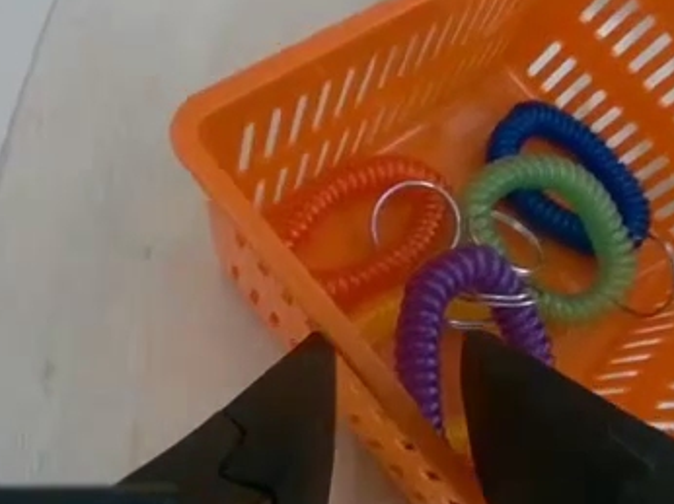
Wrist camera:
How close are the fingertips to the orange basket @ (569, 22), distance-wise? Round it.
Answer: 14 centimeters
